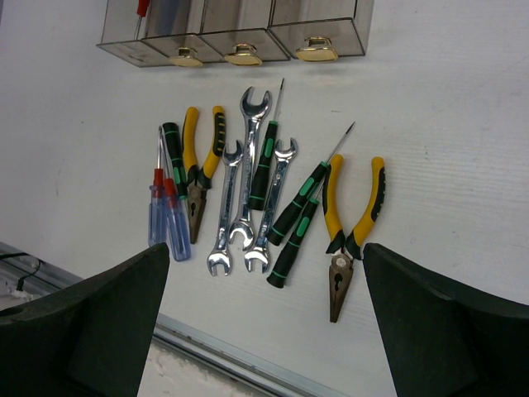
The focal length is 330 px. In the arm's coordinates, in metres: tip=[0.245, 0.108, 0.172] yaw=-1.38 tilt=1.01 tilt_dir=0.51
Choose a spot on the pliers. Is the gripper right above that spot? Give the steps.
Pliers: at (345, 250)
Going straight down, the gripper lands at: (349, 241)
Error right in the picture ~ -0.005 m
Error up in the picture ~ -0.008 m
Picture right, in the arm's axes = (cos(yaw), sin(yaw)) = (cos(-1.38), sin(-1.38)) = (0.190, -0.982)
Picture up, in the arm's axes = (-sin(yaw), cos(yaw)) = (0.982, 0.190)
Move = error right * picture right + error up * picture up = -0.005 * (0.190, -0.982) + (-0.008) * (0.982, 0.190) = (-0.009, 0.003) m
New position = tip + move = (0.245, 0.108) + (-0.009, 0.003) = (0.236, 0.111) m
Length of the move = sqrt((-0.009)**2 + 0.003**2) = 0.009 m
Lined up (within 0.02 m)? 0.009 < 0.02, so yes
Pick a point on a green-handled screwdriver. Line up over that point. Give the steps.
Green-handled screwdriver: at (289, 215)
Going straight down, the gripper lands at: (349, 241)
Error right in the picture ~ -0.060 m
Error up in the picture ~ 0.026 m
Picture right, in the arm's axes = (cos(yaw), sin(yaw)) = (cos(-1.38), sin(-1.38)) = (0.190, -0.982)
Picture up, in the arm's axes = (-sin(yaw), cos(yaw)) = (0.982, 0.190)
Move = error right * picture right + error up * picture up = -0.060 * (0.190, -0.982) + 0.026 * (0.982, 0.190) = (0.014, 0.064) m
New position = tip + move = (0.245, 0.108) + (0.014, 0.064) = (0.259, 0.172) m
Length of the move = sqrt(0.014**2 + 0.064**2) = 0.066 m
Lined up already (within 0.02 m)? 0.066 >= 0.02, so no
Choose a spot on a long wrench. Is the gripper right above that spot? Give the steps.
Long wrench: at (254, 113)
Going straight down, the gripper lands at: (349, 241)
Error right in the picture ~ -0.103 m
Error up in the picture ~ 0.142 m
Picture right, in the arm's axes = (cos(yaw), sin(yaw)) = (cos(-1.38), sin(-1.38)) = (0.190, -0.982)
Picture up, in the arm's axes = (-sin(yaw), cos(yaw)) = (0.982, 0.190)
Move = error right * picture right + error up * picture up = -0.103 * (0.190, -0.982) + 0.142 * (0.982, 0.190) = (0.120, 0.128) m
New position = tip + move = (0.245, 0.108) + (0.120, 0.128) = (0.365, 0.236) m
Length of the move = sqrt(0.120**2 + 0.128**2) = 0.175 m
Lined up (within 0.02 m)? 0.175 >= 0.02, so no
